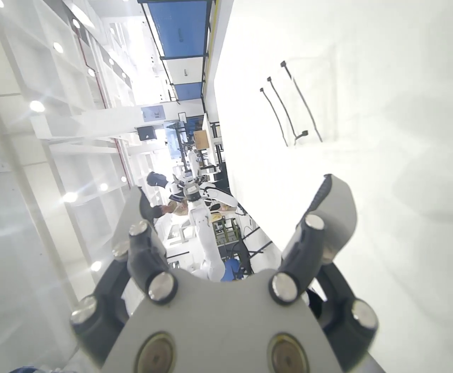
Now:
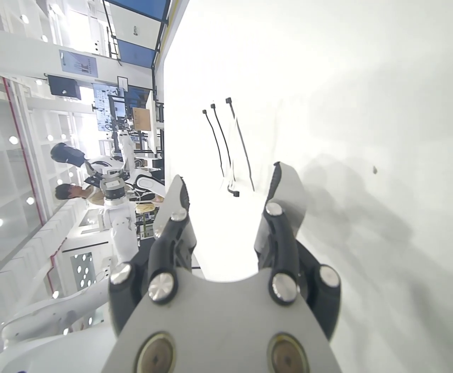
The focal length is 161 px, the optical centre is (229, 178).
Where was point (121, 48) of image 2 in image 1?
[177, 90]
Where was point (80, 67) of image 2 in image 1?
[154, 115]
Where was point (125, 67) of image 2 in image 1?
[182, 104]
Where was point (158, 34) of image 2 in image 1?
[202, 67]
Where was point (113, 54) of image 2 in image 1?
[172, 98]
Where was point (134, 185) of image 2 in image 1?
[203, 197]
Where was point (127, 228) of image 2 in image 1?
[207, 225]
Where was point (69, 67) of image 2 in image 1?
[148, 118]
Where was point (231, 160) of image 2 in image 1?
[291, 121]
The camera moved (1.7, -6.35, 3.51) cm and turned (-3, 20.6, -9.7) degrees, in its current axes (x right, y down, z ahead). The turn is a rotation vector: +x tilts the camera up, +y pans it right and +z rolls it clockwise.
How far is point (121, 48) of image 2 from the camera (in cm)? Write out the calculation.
In image 1: (177, 90)
Lens distortion: small
With the camera's turn undone = (177, 90) rotated by (3, -20.6, 9.7) degrees = (120, 45)
Shift in y = 45 - 48 = -3 px, too small to triangulate
Depth ≈ 366.8 cm
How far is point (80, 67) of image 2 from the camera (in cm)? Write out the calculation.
In image 1: (154, 115)
Lens distortion: too large to triangulate
Depth ≈ 377.2 cm
